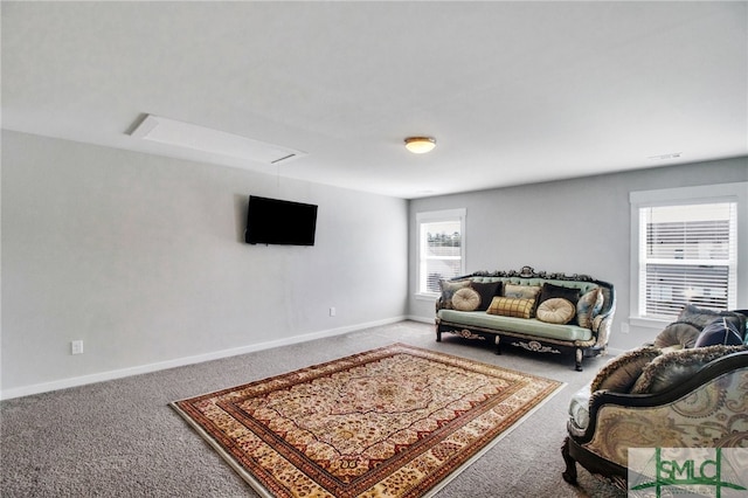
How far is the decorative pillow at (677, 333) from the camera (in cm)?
298.0
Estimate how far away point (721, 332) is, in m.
2.12
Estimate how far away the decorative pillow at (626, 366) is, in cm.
182.5
